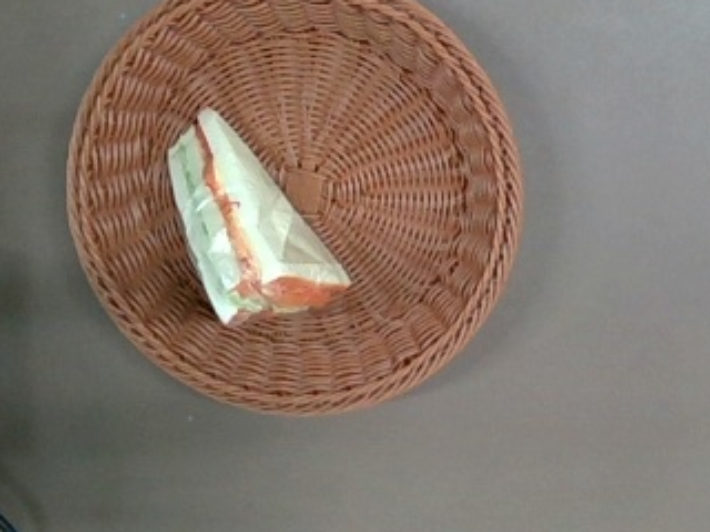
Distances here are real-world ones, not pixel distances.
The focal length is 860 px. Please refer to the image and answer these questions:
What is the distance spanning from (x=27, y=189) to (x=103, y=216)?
3.19 inches

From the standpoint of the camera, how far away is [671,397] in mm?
623

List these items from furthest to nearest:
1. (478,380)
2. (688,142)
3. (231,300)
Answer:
(478,380) → (688,142) → (231,300)

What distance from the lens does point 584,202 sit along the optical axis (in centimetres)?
60.6

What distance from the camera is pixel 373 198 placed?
24.03 inches

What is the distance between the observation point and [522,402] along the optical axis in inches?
25.02

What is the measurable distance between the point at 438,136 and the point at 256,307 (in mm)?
177

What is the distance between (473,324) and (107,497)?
0.310m

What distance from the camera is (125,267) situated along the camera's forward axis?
605 mm

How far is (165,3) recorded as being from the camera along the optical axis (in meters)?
0.561

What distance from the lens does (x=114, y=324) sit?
654mm

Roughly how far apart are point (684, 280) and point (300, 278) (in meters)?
0.285

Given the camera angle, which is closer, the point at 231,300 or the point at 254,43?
the point at 231,300

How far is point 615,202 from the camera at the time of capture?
60.3cm

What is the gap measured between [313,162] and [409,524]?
282mm

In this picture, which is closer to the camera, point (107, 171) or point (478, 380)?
point (107, 171)

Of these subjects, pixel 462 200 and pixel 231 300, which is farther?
pixel 462 200

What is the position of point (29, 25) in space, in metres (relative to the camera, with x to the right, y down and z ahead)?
(-0.218, -0.164, 0.625)

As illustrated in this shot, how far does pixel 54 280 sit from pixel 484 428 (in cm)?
32.8

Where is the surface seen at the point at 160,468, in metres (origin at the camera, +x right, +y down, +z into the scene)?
(-0.141, 0.151, 0.671)

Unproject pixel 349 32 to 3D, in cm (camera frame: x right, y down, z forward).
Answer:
(-0.3, -15.6, 58.0)

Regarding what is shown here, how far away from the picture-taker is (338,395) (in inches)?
23.33

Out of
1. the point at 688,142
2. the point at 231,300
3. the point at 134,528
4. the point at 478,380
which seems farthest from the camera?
the point at 134,528
